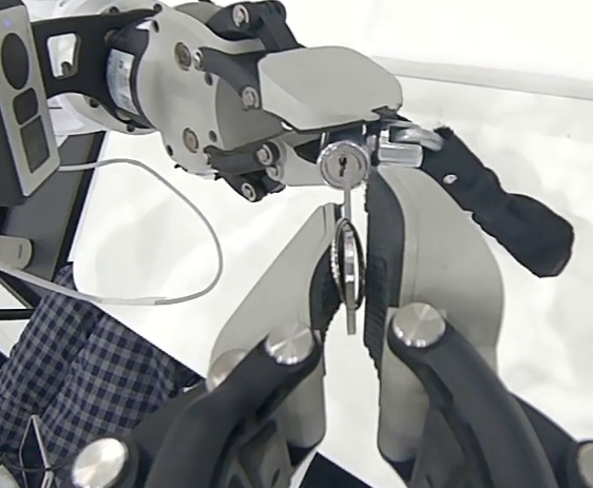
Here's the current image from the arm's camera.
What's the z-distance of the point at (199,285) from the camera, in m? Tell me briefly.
The estimated depth of the point at (199,285) from the camera is 0.600 m.
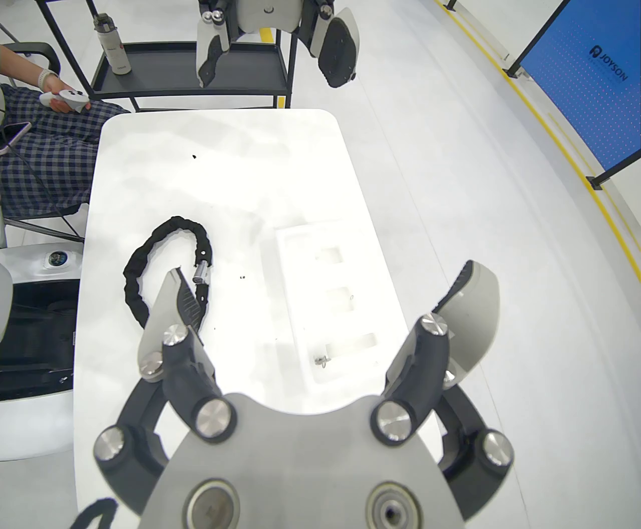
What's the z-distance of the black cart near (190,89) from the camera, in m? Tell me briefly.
The estimated depth of the black cart near (190,89) from the camera is 0.826 m.
